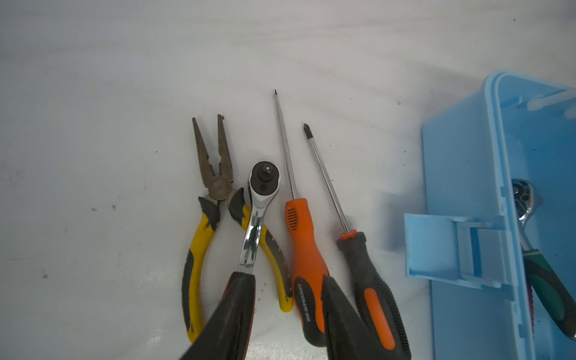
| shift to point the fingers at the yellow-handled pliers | 5.2 cm left / 0.9 cm up |
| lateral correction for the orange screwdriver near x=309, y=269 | right |
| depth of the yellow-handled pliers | 16.3 cm |
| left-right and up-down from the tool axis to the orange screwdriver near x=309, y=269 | 1.9 cm right / 3.9 cm down |
